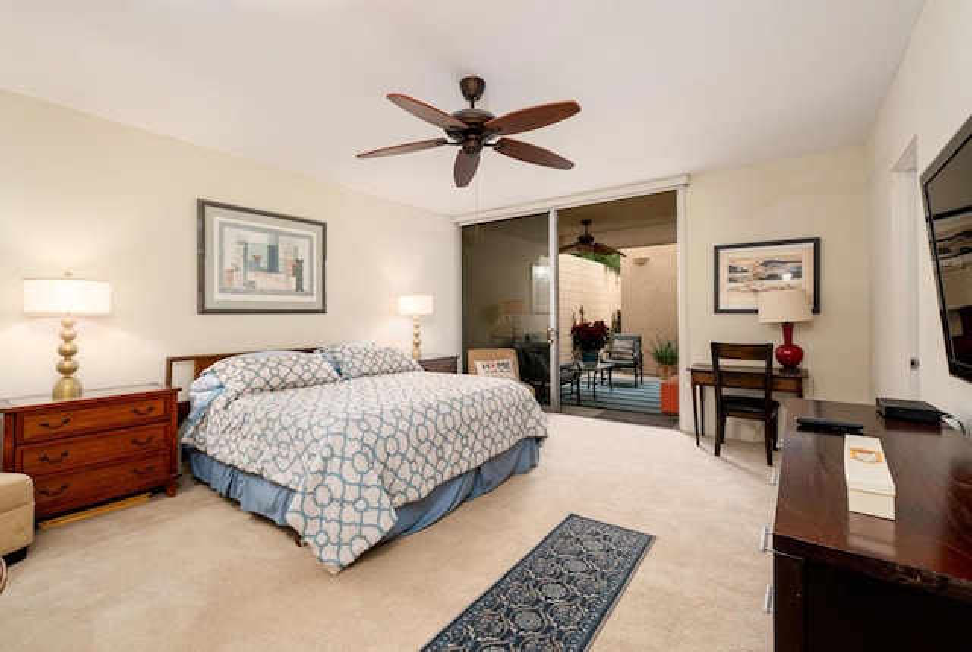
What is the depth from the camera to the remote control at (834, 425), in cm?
172.6
